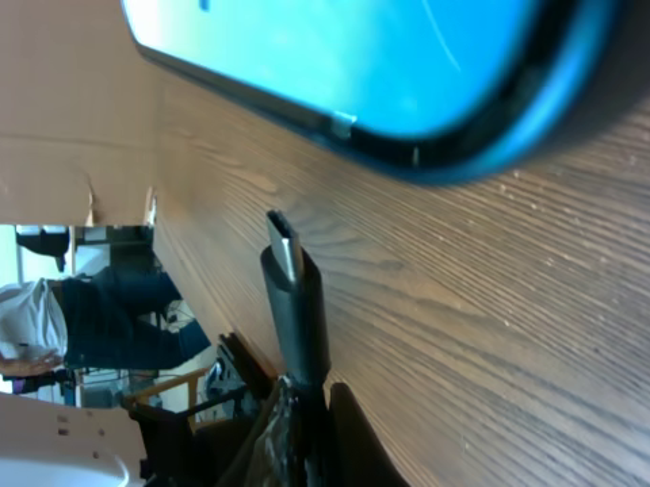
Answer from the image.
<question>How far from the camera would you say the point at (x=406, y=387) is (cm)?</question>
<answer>Approximately 30.4 cm</answer>
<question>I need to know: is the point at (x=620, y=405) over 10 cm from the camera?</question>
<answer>Yes</answer>
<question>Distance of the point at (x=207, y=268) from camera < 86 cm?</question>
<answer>Yes</answer>
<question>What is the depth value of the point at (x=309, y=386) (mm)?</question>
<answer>Approximately 84 mm</answer>
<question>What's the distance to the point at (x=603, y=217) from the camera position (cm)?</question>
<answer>Approximately 19.5 cm</answer>
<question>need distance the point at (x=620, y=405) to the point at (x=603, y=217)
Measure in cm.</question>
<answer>Approximately 8.4 cm</answer>
